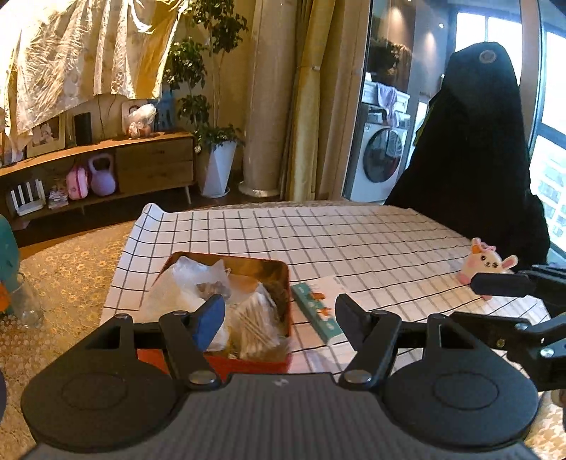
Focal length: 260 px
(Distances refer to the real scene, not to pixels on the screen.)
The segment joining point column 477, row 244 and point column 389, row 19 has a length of two hundred fifty-two centimetres.
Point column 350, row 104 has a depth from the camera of one hundred fifty-three centimetres.
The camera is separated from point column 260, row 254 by fifty-two centimetres.
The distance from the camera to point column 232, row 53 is one hundred forty-nine centimetres.
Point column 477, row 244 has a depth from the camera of forty-six centimetres.
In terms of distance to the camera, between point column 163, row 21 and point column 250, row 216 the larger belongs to point column 163, row 21.
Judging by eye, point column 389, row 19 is one hundred seventy-four centimetres from the camera.
